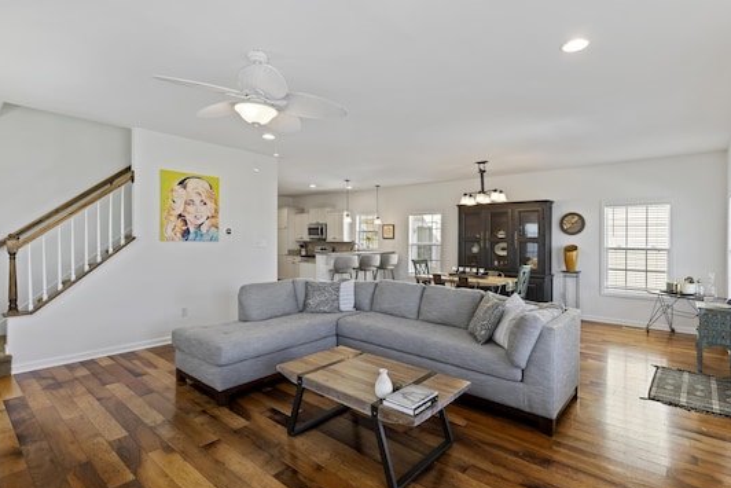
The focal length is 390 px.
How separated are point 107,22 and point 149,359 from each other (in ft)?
11.0

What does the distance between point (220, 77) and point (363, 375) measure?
8.26 feet

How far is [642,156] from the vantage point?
5.45 meters

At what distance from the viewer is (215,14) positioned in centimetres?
228

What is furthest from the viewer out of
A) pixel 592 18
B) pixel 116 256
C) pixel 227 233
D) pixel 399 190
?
pixel 399 190

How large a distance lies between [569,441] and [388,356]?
1.62 meters

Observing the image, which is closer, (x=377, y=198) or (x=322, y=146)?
(x=322, y=146)

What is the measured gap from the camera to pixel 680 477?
6.92 ft

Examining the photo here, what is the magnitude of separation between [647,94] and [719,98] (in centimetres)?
69

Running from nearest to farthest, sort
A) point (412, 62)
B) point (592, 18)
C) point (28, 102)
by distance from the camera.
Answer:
point (592, 18)
point (412, 62)
point (28, 102)

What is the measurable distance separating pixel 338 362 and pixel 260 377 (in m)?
0.97

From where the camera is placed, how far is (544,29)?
2.31 metres

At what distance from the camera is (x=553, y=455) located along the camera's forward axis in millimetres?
2356

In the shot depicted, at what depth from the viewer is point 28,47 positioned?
110 inches

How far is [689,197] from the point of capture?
537 cm

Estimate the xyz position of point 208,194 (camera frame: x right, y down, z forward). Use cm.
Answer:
(-212, -67, 537)

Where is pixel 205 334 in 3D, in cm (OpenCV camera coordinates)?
(-140, 80, 346)

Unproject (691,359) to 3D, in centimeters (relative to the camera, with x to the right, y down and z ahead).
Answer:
(365, 129, 413)

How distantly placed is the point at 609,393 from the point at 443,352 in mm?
1556

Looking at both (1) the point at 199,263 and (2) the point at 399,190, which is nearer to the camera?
(1) the point at 199,263

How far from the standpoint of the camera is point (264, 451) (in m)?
2.47

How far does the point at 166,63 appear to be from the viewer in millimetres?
2923

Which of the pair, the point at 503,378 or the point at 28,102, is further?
the point at 28,102
